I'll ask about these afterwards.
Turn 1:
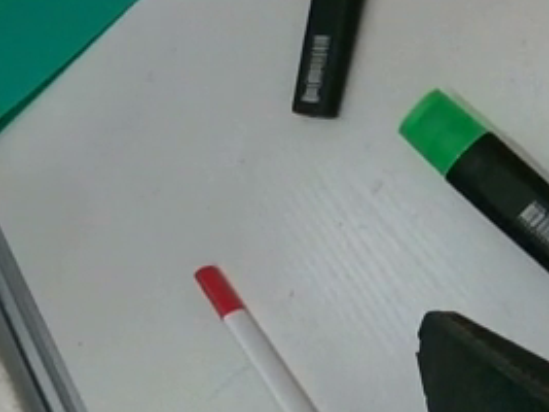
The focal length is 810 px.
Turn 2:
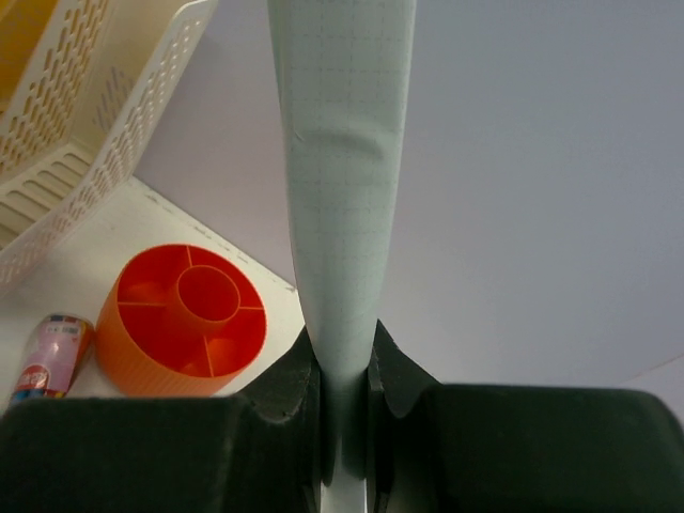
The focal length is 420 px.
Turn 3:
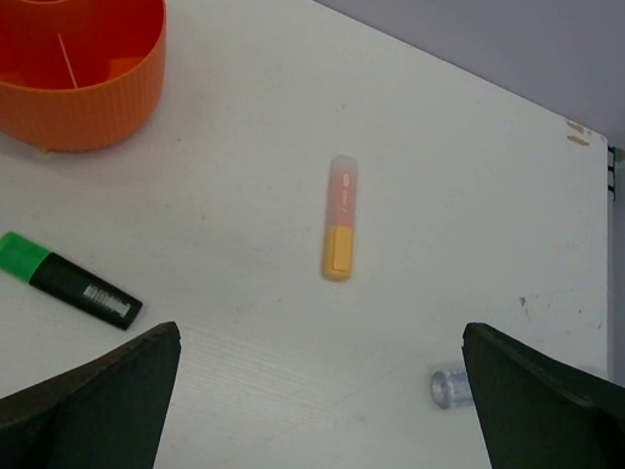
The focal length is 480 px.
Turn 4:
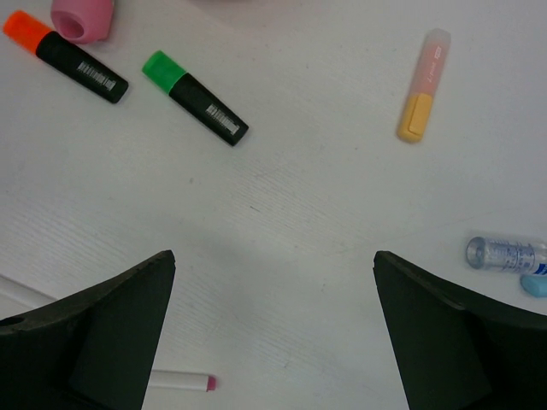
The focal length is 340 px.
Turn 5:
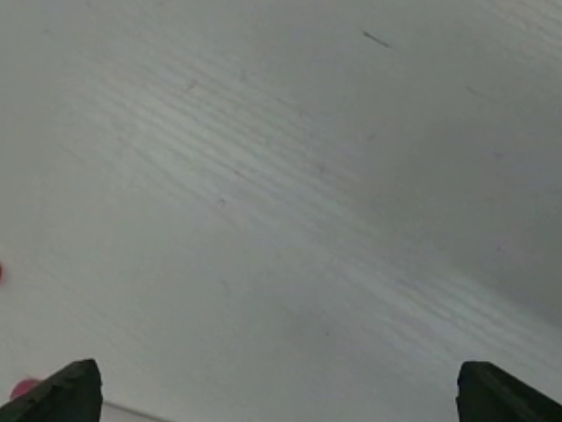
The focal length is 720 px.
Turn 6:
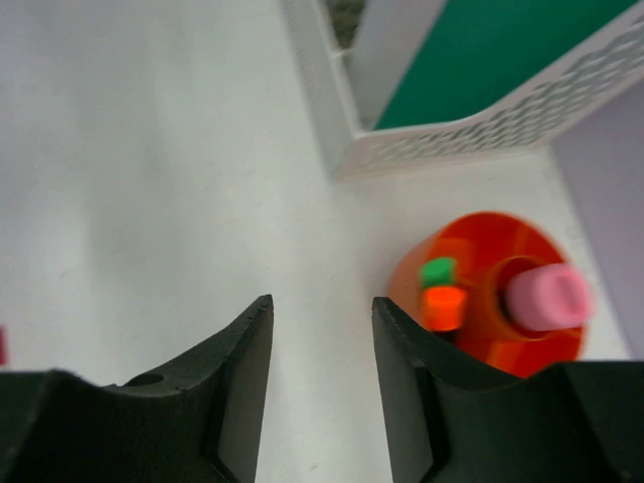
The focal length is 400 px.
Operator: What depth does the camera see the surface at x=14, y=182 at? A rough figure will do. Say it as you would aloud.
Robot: three hundred twenty-nine millimetres
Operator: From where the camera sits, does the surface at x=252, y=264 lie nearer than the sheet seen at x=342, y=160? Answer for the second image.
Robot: no
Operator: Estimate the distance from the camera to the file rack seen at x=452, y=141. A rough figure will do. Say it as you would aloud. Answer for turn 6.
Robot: three hundred eighty-five millimetres
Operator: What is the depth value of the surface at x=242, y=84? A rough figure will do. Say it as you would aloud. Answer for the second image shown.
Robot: four hundred seventy-six millimetres
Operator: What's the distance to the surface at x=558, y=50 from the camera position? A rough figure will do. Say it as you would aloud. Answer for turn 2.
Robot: four hundred seven millimetres
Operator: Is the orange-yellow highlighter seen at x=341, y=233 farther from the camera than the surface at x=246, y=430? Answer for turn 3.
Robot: yes
